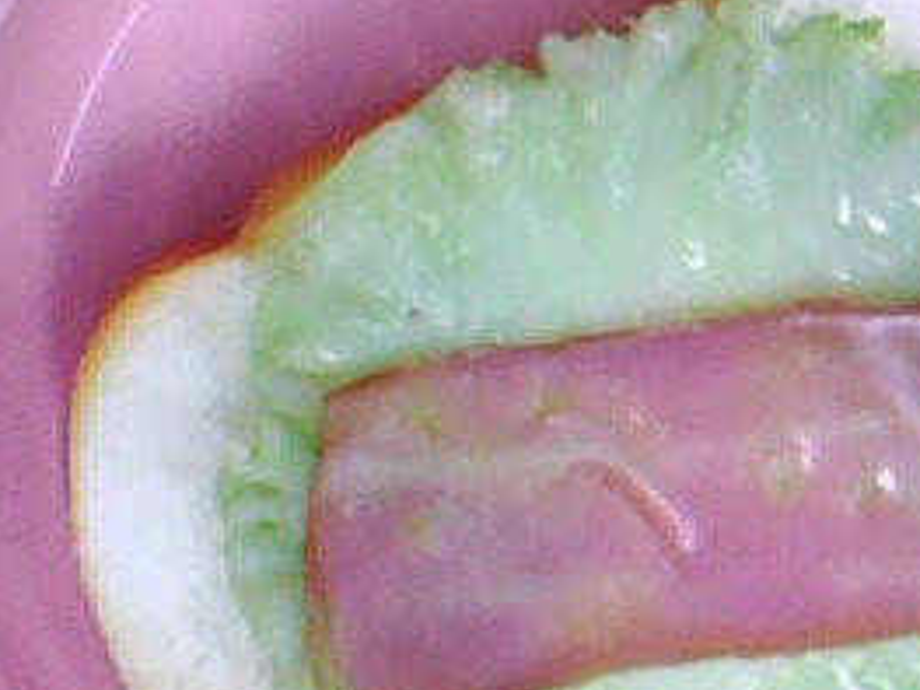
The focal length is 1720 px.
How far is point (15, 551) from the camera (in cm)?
21.5
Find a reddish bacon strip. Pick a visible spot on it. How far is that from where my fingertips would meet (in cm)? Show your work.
Where the fingertips would meet: pixel (377, 671), depth ~ 12.1 cm
Reddish bacon strip: pixel (799, 478), depth ~ 21.1 cm
Forward = object depth - fingertip depth = 21.1 - 12.1 = 9.0 cm
Right of the fingertips ~ 5.1 cm
Down from the fingertips ~ 0.0 cm
Distance = sqrt(forward**2 + right**2 + down**2) = sqrt(9.0**2 + 5.1**2 + 0.0**2) = 10.3 cm
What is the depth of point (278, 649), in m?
0.21
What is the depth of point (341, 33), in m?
0.22
